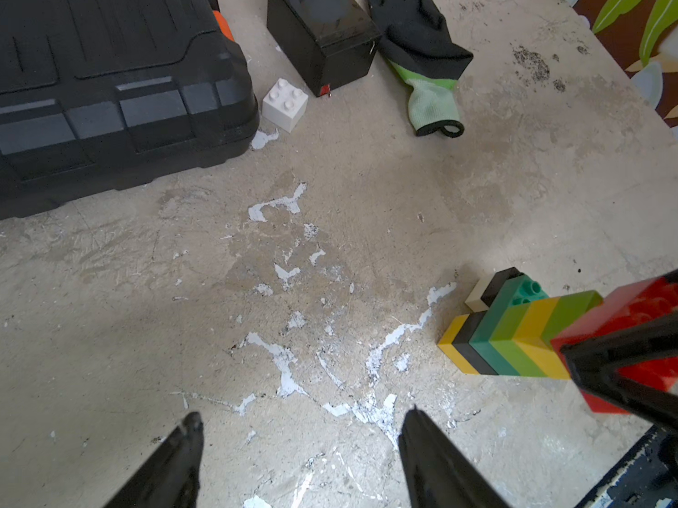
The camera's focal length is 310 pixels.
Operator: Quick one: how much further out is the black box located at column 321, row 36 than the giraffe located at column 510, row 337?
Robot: ~2.9 in
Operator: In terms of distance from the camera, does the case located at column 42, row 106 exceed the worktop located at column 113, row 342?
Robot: no
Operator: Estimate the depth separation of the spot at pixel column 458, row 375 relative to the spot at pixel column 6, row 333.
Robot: ~3.3 in
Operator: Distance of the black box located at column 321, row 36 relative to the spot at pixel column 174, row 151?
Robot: ~6.7 in
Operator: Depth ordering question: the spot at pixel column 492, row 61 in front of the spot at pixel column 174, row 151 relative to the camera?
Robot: no
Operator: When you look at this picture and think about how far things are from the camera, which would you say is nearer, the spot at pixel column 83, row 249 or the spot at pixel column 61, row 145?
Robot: the spot at pixel column 61, row 145
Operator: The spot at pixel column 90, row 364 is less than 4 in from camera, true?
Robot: no
